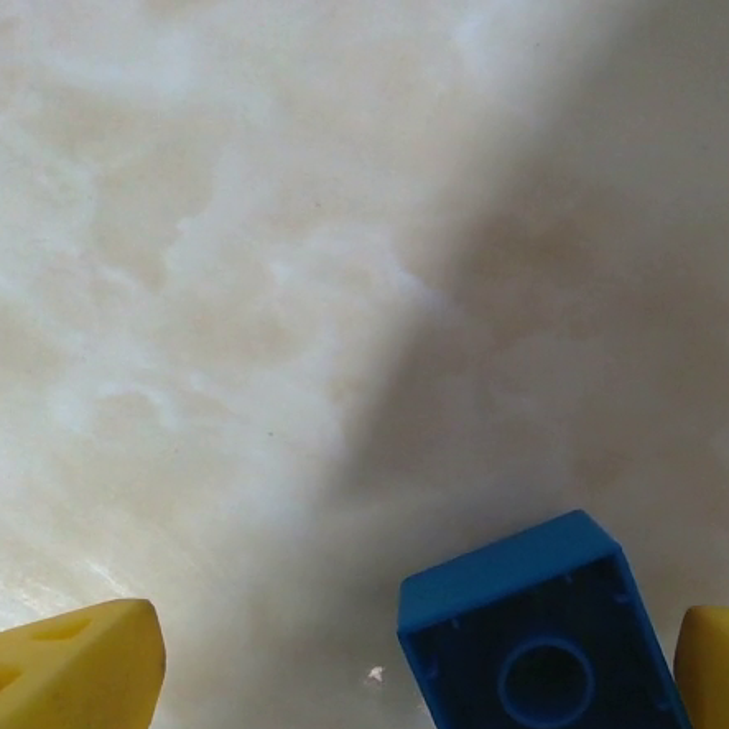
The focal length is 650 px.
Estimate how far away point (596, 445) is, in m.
0.107
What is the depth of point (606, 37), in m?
0.101
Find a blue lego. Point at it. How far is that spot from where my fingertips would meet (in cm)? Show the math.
Where the fingertips would meet: pixel (419, 636), depth ≈ 9.4 cm
Blue lego: pixel (529, 640), depth ≈ 8.5 cm
Ahead = object depth − fingertip depth = 8.5 − 9.4 = -0.9 cm
Right of the fingertips ≈ 1.4 cm
Down from the fingertips ≈ -0.3 cm
Distance = √(ahead² + right² + down²) = √((-0.9)² + 1.4² + (-0.3)²) = 1.7 cm
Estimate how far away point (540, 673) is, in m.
0.089
